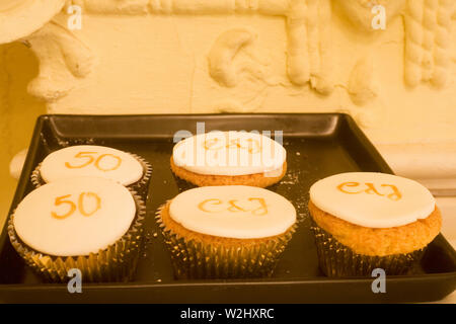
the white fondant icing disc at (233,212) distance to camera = 0.429 m
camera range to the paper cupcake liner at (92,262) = 0.411 m
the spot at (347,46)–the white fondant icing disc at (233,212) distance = 0.198 m
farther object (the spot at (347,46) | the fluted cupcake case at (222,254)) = The spot at (347,46)
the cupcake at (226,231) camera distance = 0.413 m
